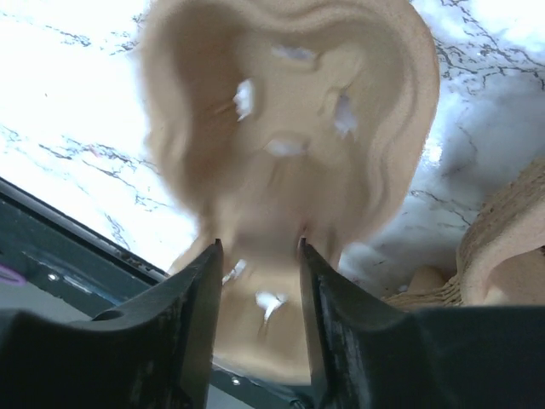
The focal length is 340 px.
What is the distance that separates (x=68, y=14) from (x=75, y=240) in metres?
0.220

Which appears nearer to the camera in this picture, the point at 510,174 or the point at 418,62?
the point at 418,62

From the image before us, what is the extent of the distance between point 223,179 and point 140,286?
0.234m

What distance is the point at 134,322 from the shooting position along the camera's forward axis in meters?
0.065

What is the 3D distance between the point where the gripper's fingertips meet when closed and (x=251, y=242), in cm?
1.0

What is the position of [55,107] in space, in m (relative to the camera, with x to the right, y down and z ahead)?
(-0.159, -0.072, 0.241)

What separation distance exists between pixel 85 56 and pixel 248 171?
0.137 metres

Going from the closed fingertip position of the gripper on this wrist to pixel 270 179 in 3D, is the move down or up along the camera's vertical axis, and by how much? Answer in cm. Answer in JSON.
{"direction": "up", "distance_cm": 3.3}

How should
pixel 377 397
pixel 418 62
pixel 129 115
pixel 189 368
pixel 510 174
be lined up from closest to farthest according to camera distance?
pixel 377 397 < pixel 189 368 < pixel 418 62 < pixel 510 174 < pixel 129 115

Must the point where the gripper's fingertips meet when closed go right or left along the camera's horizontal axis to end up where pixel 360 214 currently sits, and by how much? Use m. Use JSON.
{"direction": "right", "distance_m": 0.043}

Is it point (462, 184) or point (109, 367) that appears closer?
point (109, 367)

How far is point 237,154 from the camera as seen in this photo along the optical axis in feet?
0.557

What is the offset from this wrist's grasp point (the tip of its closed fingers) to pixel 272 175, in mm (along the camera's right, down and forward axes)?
(5, -35, 19)

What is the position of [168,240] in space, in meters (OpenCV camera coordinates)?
(-0.091, 0.029, 0.286)

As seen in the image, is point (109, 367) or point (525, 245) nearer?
point (109, 367)

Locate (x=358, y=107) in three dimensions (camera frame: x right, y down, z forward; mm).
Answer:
(38, -44, 150)

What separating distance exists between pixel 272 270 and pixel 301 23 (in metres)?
0.105

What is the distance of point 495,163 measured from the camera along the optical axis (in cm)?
17.1

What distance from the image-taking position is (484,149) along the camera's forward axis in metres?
0.169

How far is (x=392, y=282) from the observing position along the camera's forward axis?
23.6cm

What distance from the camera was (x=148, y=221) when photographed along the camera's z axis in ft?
0.919

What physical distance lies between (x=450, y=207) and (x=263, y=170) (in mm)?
111

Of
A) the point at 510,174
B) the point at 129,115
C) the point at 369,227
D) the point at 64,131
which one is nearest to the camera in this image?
the point at 369,227

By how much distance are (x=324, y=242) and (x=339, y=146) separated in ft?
0.159

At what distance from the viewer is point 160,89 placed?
12.2 centimetres

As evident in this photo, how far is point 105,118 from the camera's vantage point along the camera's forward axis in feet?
0.762

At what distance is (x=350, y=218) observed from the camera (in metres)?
0.150
